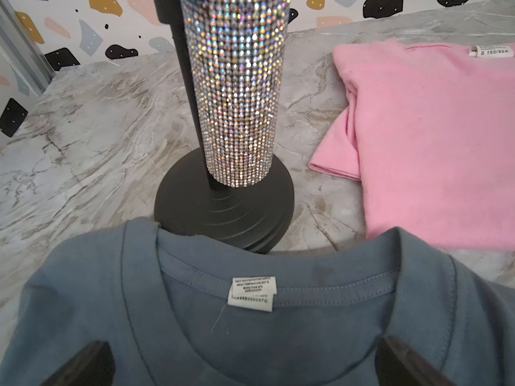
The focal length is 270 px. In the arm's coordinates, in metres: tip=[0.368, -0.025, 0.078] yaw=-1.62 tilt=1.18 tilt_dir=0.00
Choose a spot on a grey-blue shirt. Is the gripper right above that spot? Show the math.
Grey-blue shirt: at (216, 366)
Going straight down, the gripper lands at: (257, 376)
Gap right in the picture ~ -0.021 m
Gap up in the picture ~ 0.005 m
Picture right, in the arm's axes = (cos(yaw), sin(yaw)) = (cos(-1.62), sin(-1.62)) = (-0.049, -0.999)
Picture up, in the arm's axes = (-sin(yaw), cos(yaw)) = (0.999, -0.049)
Move = gap right * picture right + gap up * picture up = -0.021 * (-0.049, -0.999) + 0.005 * (0.999, -0.049) = (0.006, 0.021) m
Target = tip + move = (0.368, -0.025) + (0.006, 0.021) = (0.374, -0.004) m
Distance to move = sqrt(0.006**2 + 0.021**2) = 0.022 m
Lined up (within 0.02 m)? 0.022 >= 0.02, so no
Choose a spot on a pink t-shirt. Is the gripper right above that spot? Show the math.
Pink t-shirt: at (487, 149)
Going straight down, the gripper lands at: (257, 376)
Gap right in the picture ~ 0.174 m
Gap up in the picture ~ 0.131 m
Picture right, in the arm's axes = (cos(yaw), sin(yaw)) = (cos(-1.62), sin(-1.62)) = (-0.049, -0.999)
Picture up, in the arm's axes = (-sin(yaw), cos(yaw)) = (0.999, -0.049)
Move = gap right * picture right + gap up * picture up = 0.174 * (-0.049, -0.999) + 0.131 * (0.999, -0.049) = (0.122, -0.180) m
Target = tip + move = (0.368, -0.025) + (0.122, -0.180) = (0.490, -0.205) m
Distance to move = sqrt(0.122**2 + (-0.180)**2) = 0.217 m
Lined up (within 0.02 m)? 0.217 >= 0.02, so no
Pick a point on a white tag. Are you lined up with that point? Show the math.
White tag: at (482, 50)
Going straight down, the gripper lands at: (257, 376)
Gap right in the picture ~ 0.236 m
Gap up in the picture ~ 0.260 m
Picture right, in the arm's axes = (cos(yaw), sin(yaw)) = (cos(-1.62), sin(-1.62)) = (-0.049, -0.999)
Picture up, in the arm's axes = (-sin(yaw), cos(yaw)) = (0.999, -0.049)
Move = gap right * picture right + gap up * picture up = 0.236 * (-0.049, -0.999) + 0.260 * (0.999, -0.049) = (0.248, -0.249) m
Target = tip + move = (0.368, -0.025) + (0.248, -0.249) = (0.616, -0.274) m
Distance to move = sqrt(0.248**2 + (-0.249)**2) = 0.351 m
Lined up (within 0.02 m)? 0.351 >= 0.02, so no
